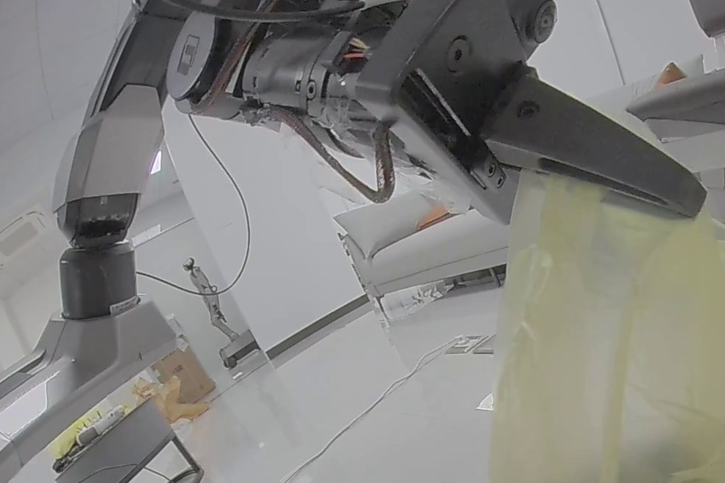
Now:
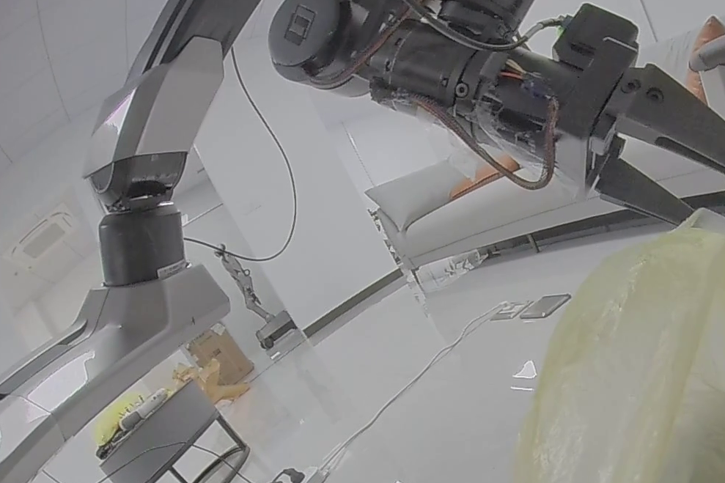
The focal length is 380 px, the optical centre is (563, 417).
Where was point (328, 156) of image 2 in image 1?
[302, 177]
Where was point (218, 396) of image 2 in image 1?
[176, 414]
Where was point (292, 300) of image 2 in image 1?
[256, 322]
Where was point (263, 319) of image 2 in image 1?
[227, 337]
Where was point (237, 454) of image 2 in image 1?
[190, 476]
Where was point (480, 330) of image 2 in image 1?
[435, 363]
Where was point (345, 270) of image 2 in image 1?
[312, 293]
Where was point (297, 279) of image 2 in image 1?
[263, 299]
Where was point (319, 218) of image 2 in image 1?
[289, 238]
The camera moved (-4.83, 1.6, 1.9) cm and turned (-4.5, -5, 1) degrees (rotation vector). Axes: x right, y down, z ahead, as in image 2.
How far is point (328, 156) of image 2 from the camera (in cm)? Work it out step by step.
In image 1: (302, 177)
Lens distortion: too large to triangulate
Depth by eye ≈ 269.0 cm
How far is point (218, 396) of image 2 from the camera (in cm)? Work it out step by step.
In image 1: (176, 414)
Lens distortion: too large to triangulate
Depth by eye ≈ 231.0 cm
